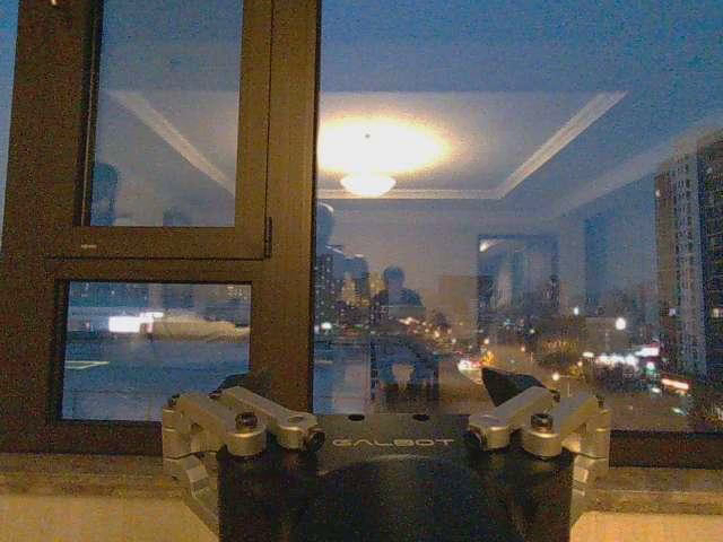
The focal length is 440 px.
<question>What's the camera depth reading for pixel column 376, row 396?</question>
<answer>approximately 74.5 cm</answer>
